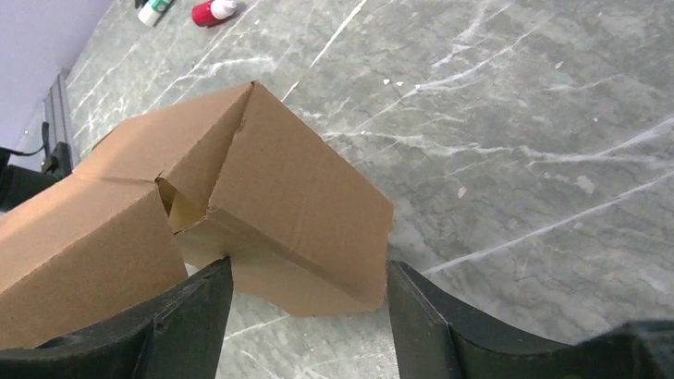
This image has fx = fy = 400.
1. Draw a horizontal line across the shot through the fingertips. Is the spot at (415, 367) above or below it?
below
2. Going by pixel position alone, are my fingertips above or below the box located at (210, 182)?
below
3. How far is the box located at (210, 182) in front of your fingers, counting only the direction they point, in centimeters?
1.3 cm
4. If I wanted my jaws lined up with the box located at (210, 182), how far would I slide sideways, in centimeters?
left 3.2 cm
